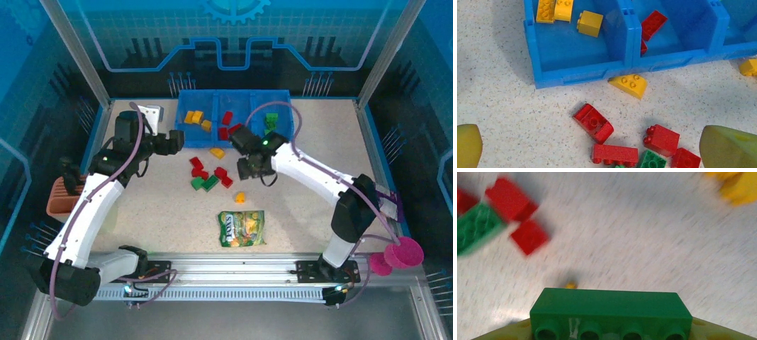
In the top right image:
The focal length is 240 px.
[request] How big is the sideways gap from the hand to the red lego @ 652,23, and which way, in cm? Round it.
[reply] For the fingers to line up with the red lego @ 652,23, the hand should shift 12 centimetres right.
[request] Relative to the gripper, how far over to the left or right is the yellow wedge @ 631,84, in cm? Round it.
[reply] The TCP must translate sideways to align with the yellow wedge @ 631,84, by 7 centimetres right.
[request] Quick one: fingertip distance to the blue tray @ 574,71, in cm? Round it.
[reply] The gap between the jaw tips and the blue tray @ 574,71 is about 27 centimetres.
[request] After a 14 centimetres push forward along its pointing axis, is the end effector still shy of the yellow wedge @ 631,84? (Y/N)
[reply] Y
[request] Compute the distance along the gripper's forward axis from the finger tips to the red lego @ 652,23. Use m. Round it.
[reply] The along-axis distance from the fingertips to the red lego @ 652,23 works out to 0.38 metres.
